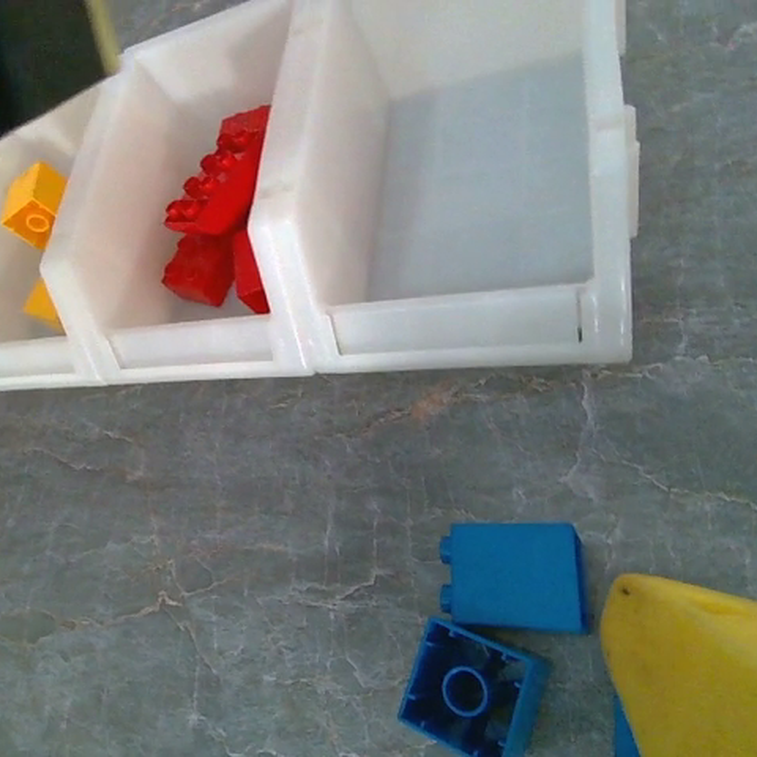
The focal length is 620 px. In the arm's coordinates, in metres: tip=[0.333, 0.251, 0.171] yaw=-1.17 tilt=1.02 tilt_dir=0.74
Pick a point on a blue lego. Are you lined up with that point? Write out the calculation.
Blue lego: at (472, 694)
Spot straight below the gripper: (483, 647)
Gap right in the picture ≈ -0.005 m
Gap up in the picture ≈ -0.013 m
Picture right, in the arm's axes = (cos(yaw), sin(yaw)) = (cos(-1.17), sin(-1.17)) = (0.390, -0.921)
Picture up, in the arm's axes = (-sin(yaw), cos(yaw)) = (0.921, 0.390)
Move = gap right · picture right + gap up · picture up = -0.005 · (0.390, -0.921) + (-0.013) · (0.921, 0.390) = (-0.014, 0.000) m
Goal = tip + move = (0.333, 0.251) + (-0.014, 0.000) = (0.319, 0.251) m
Length of the move = √((-0.014)² + 0.000²) = 0.014 m
Lined up (within 0.02 m)? 0.014 < 0.02, so yes
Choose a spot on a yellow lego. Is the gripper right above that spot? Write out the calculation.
Yellow lego: at (35, 193)
Spot straight below the gripper: (483, 647)
Gap right in the picture ≈ -0.224 m
Gap up in the picture ≈ 0.257 m
Picture right, in the arm's axes = (cos(yaw), sin(yaw)) = (cos(-1.17), sin(-1.17)) = (0.390, -0.921)
Picture up, in the arm's axes = (-sin(yaw), cos(yaw)) = (0.921, 0.390)
Move = gap right · picture right + gap up · picture up = -0.224 · (0.390, -0.921) + 0.257 · (0.921, 0.390) = (0.149, 0.307) m
Goal = tip + move = (0.333, 0.251) + (0.149, 0.307) = (0.482, 0.558) m
Length of the move = √(0.149² + 0.307²) = 0.341 m
Lined up (within 0.02 m)? 0.341 ≥ 0.02, so no
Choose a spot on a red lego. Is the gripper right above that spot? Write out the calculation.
Red lego: at (199, 272)
Spot straight below the gripper: (483, 647)
Gap right in the picture ≈ -0.124 m
Gap up in the picture ≈ 0.187 m
Picture right, in the arm's axes = (cos(yaw), sin(yaw)) = (cos(-1.17), sin(-1.17)) = (0.390, -0.921)
Picture up, in the arm's axes = (-sin(yaw), cos(yaw)) = (0.921, 0.390)
Move = gap right · picture right + gap up · picture up = -0.124 · (0.390, -0.921) + 0.187 · (0.921, 0.390) = (0.124, 0.187) m
Goal = tip + move = (0.333, 0.251) + (0.124, 0.187) = (0.457, 0.438) m
Length of the move = √(0.124² + 0.187²) = 0.224 m
Lined up (within 0.02 m)? 0.224 ≥ 0.02, so no
